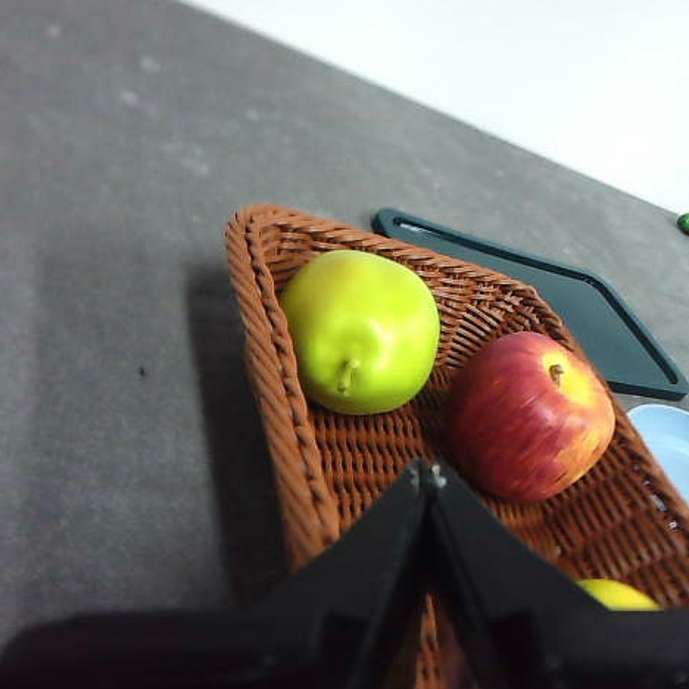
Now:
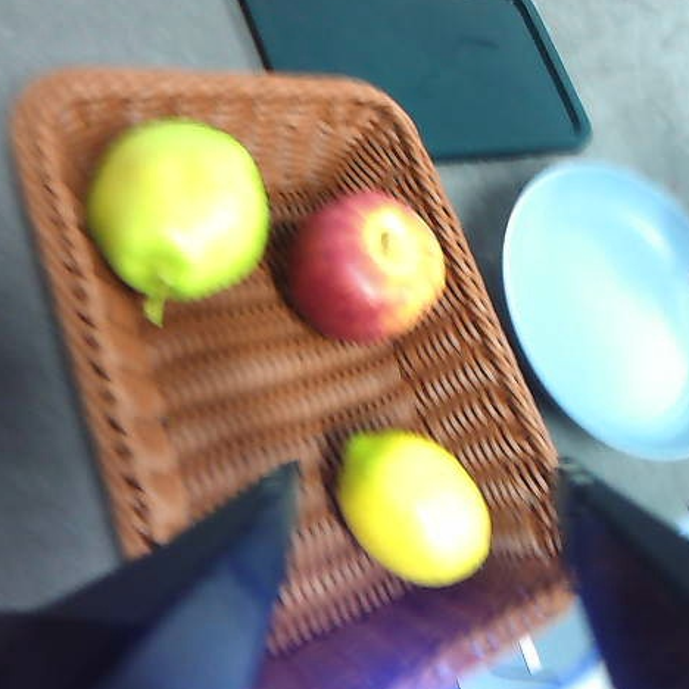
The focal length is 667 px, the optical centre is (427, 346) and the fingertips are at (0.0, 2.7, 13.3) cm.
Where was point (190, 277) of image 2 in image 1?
[374, 366]
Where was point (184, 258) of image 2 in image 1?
[377, 340]
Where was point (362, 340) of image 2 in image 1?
[518, 495]
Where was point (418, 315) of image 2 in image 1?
[590, 459]
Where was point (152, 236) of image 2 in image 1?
[349, 319]
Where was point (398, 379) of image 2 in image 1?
[555, 555]
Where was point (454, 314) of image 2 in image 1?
[619, 477]
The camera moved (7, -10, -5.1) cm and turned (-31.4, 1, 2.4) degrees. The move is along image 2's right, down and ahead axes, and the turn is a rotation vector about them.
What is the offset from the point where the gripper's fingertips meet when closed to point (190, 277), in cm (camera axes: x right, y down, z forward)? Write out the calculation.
Same point in image 1: (374, 366)
Lens distortion: small
With the camera's turn undone = (374, 366) rotated by (31.4, -1, -2.4) degrees = (346, -31)
Parallax in y = -31 - 277 = -308 px
Pixels from centre = -31 - 346 = -377 px
Depth = (focal length × move down - pixels from centre × move ahead) / parallax = (667 × (-10) - (-377) × (-5.1)) / (-308) = (-6670 - 1922.7) / (-308) = -8592.7 / (-308) = 27.9 cm
Right of the camera = (x - centre x) × depth / focal length = (190 - 427) × 27.9 / 667 = -9.9 cm
Down from the camera = (y - centre y) × depth / focal length = (277 - 346) × 27.9 / 667 = -2.9 cm
Offset = (right, down, depth) - fingertips = (-9.9, -2.9, 27.9) - (0.0, 2.7, 13.3) = (-9.9, -5.6, 14.6) cm
Would the fingertips close on that exact spot? no
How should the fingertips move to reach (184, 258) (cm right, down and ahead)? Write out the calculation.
Same point in image 1: (377, 340)
Lens distortion: small
With the camera's turn undone = (377, 340) rotated by (31.4, -1, -2.4) degrees = (346, -67)
Parallax in y = -67 - 258 = -325 px
Pixels from centre = -67 - 346 = -413 px
Depth = (focal length × move down - pixels from centre × move ahead) / parallax = (667 × (-10) - (-413) × (-5.1)) / (-325) = (-6670 - 2106.3) / (-325) = -8776.3 / (-325) = 27.0 cm
Right of the camera = (x - centre x) × depth / focal length = (184 - 427) × 27.0 / 667 = -9.8 cm
Down from the camera = (y - centre y) × depth / focal length = (258 - 346) × 27.0 / 667 = -3.6 cm
Offset = (right, down, depth) - fingertips = (-9.8, -3.6, 27.0) - (0.0, 2.7, 13.3) = (-9.8, -6.3, 13.7) cm
Would the fingertips close on that exact spot? no
